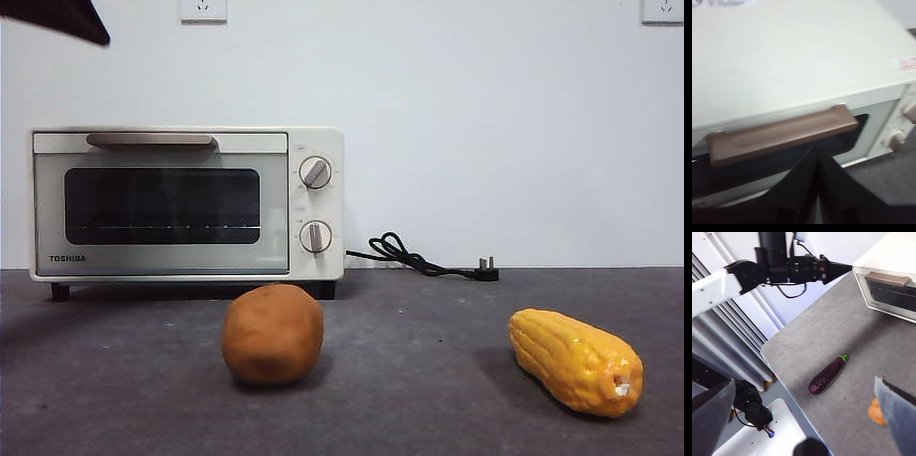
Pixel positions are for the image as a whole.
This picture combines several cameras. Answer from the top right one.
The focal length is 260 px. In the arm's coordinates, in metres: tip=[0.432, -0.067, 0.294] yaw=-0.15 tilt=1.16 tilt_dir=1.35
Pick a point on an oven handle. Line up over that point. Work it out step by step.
Oven handle: pixel (781, 135)
Going straight down, the gripper lands at: (804, 222)
Gap right in the picture ≈ -0.022 m
Gap up in the picture ≈ 0.077 m
Picture right, in the arm's axes = (cos(yaw), sin(yaw)) = (cos(-0.15), sin(-0.15)) = (0.989, -0.149)
Picture up, in the arm's axes = (-sin(yaw), cos(yaw)) = (0.149, 0.989)
Move = gap right × picture right + gap up × picture up = -0.022 × (0.989, -0.149) + 0.077 × (0.149, 0.989) = (-0.010, 0.079) m
Target = tip + move = (0.432, -0.067) + (-0.010, 0.079) = (0.422, 0.012) m
Distance to move = √((-0.010)² + 0.079²) = 0.080 m
Lined up before the move (within 0.02 m)? 0.080 ≥ 0.02, so no
